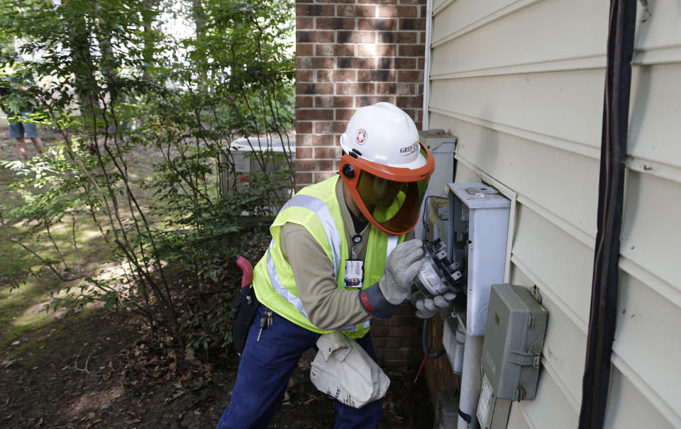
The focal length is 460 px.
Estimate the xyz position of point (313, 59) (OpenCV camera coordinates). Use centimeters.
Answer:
(-20, -119, 354)

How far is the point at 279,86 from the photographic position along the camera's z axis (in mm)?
5137

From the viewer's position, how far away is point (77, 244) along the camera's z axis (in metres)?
6.64

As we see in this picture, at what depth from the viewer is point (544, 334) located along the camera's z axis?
158cm

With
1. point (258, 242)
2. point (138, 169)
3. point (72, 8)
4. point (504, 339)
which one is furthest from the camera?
point (138, 169)

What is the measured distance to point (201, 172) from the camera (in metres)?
5.07

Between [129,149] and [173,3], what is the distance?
1496cm

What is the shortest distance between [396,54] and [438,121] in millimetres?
697

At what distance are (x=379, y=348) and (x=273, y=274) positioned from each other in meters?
1.90

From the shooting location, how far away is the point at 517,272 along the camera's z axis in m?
1.83

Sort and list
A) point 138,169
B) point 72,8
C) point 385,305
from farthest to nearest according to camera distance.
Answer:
point 138,169 → point 72,8 → point 385,305

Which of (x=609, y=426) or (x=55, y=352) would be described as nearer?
(x=609, y=426)

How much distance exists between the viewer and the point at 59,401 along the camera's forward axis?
3707 millimetres

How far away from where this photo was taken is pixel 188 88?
5.03 meters

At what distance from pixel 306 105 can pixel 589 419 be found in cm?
293

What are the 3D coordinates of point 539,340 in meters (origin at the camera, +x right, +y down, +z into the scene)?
(0.69, 0.43, 1.59)

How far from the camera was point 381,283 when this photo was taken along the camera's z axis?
203 cm

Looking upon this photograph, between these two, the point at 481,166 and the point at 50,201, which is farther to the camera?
the point at 50,201

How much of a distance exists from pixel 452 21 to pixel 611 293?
7.23ft

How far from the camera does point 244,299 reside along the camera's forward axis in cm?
262

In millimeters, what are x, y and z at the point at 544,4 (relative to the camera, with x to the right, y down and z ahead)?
(701, -722, 1585)

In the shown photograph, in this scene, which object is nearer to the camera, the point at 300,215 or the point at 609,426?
the point at 609,426

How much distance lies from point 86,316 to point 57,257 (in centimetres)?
155
